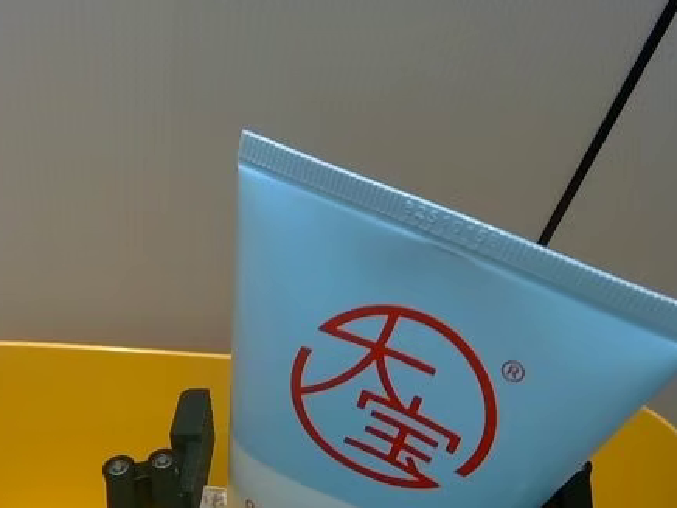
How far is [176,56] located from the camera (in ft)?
0.52

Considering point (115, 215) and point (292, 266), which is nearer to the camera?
point (292, 266)

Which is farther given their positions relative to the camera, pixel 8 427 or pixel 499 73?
pixel 8 427

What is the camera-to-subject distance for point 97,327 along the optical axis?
0.22m

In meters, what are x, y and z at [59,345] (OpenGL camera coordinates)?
(-0.098, -0.032, -0.208)

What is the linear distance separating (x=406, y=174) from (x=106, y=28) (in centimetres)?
9.4

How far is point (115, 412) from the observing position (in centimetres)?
22.6

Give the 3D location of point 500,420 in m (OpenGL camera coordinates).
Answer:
(0.027, -0.027, -0.101)

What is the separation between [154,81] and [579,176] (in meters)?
0.13

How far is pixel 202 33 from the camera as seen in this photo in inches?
6.16

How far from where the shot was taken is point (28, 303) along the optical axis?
0.21 meters

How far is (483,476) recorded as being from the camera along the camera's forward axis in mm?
109

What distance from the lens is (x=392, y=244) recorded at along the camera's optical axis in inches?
3.62

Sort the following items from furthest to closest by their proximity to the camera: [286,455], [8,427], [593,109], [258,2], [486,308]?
1. [8,427]
2. [593,109]
3. [258,2]
4. [286,455]
5. [486,308]

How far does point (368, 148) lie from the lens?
7.23 inches

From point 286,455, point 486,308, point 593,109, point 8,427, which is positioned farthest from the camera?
point 8,427

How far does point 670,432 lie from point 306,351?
0.19 m

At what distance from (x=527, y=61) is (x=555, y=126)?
24 mm

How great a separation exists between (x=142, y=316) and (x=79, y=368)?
0.03 metres

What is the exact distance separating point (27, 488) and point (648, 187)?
260 mm

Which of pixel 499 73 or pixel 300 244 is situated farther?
pixel 499 73

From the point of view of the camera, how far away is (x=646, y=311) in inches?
3.36

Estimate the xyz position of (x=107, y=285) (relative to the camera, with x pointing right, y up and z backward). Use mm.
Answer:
(-80, -11, -208)
